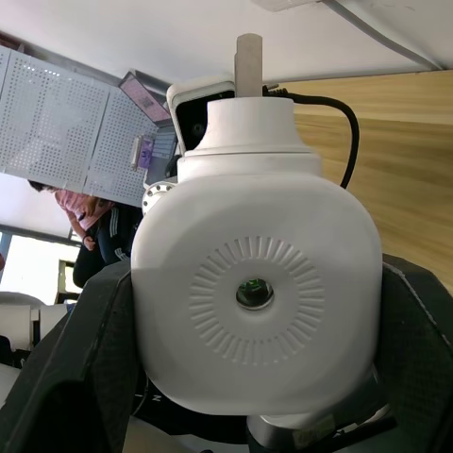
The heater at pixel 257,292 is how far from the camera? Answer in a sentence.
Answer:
In this image, the depth of the heater at pixel 257,292 is roughly 8.4 cm.
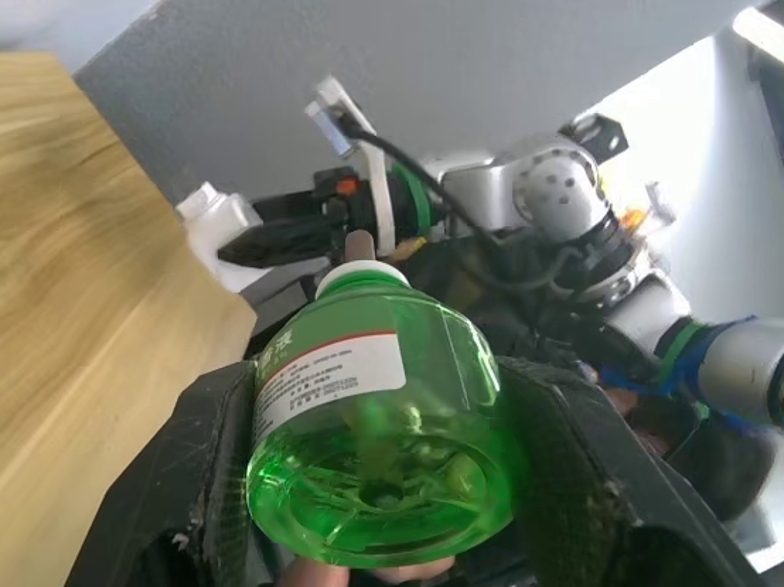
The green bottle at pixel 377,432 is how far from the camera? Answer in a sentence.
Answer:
In this image, the depth of the green bottle at pixel 377,432 is roughly 7.2 cm.
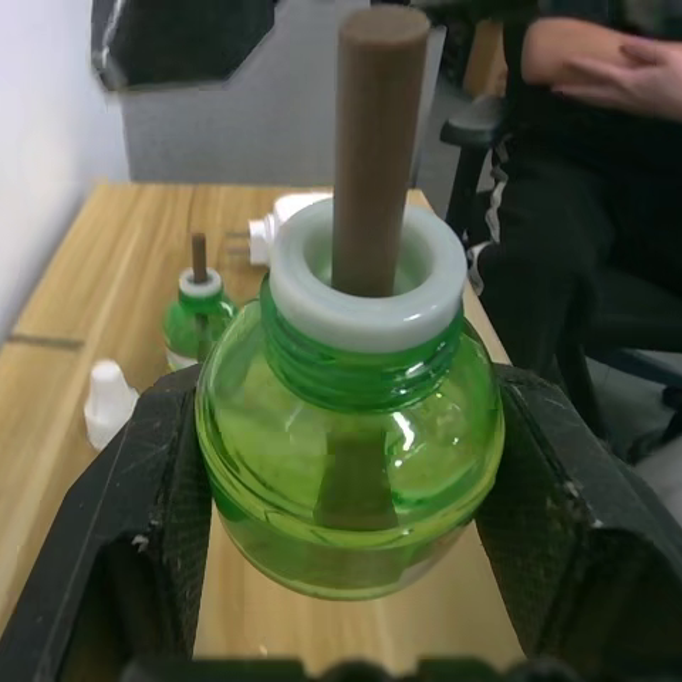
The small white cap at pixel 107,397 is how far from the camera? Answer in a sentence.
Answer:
In this image, the depth of the small white cap at pixel 107,397 is roughly 24.1 cm.
